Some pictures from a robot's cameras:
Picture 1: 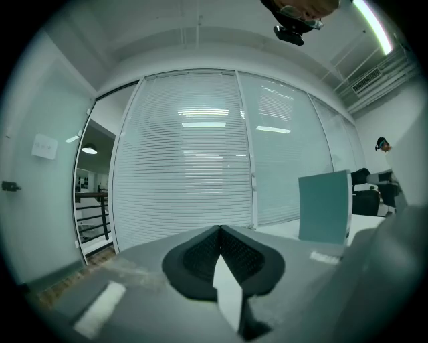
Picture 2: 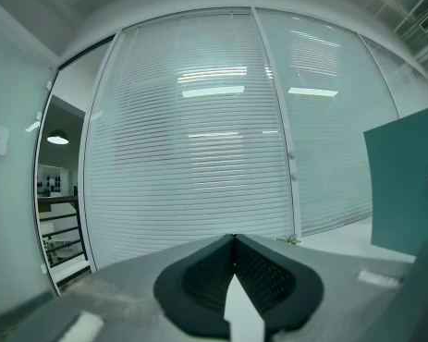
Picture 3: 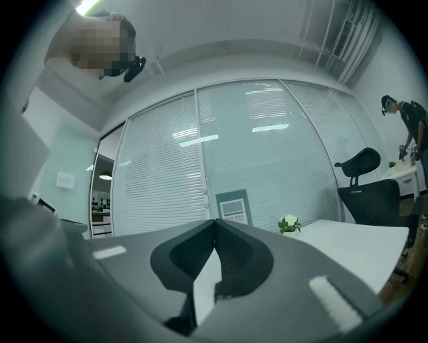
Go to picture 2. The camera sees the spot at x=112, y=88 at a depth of 71 centimetres.
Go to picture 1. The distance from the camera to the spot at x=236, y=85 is 85 centimetres.
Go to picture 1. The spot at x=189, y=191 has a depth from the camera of 64 centimetres.
